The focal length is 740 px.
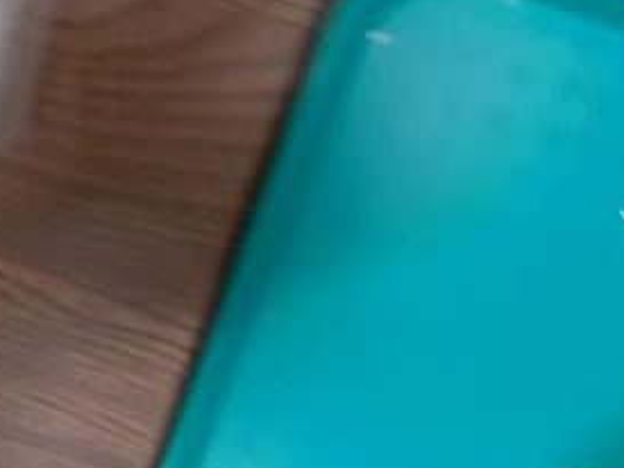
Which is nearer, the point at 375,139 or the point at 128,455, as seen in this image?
the point at 375,139

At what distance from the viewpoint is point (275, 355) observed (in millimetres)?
301

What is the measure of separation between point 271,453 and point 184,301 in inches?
2.96

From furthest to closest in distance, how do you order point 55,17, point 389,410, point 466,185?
point 389,410 → point 466,185 → point 55,17

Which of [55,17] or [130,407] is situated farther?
[130,407]

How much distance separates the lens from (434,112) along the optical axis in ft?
0.924

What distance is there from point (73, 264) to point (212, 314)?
60 millimetres

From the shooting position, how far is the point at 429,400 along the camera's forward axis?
31.0 centimetres

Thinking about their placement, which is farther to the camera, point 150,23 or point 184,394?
point 184,394

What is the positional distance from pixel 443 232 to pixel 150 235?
11.3 centimetres

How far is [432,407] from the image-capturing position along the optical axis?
1.020 feet

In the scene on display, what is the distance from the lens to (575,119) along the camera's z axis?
0.286 metres

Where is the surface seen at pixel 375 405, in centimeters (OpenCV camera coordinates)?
(2.5, 7.0, 30.9)

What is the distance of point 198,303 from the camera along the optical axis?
295 mm

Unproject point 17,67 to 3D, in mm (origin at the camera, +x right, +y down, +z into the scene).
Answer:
(-111, -63, 265)

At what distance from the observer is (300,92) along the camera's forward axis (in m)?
0.276

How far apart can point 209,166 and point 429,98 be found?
8.5 cm

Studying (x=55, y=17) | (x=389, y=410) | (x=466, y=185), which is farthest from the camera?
(x=389, y=410)

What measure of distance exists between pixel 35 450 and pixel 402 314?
16.8 cm

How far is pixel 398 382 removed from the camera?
30.7 centimetres

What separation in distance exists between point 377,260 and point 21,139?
0.146 metres

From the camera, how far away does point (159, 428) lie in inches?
12.14

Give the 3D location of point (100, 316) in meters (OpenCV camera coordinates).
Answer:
(-0.087, 0.034, 0.294)
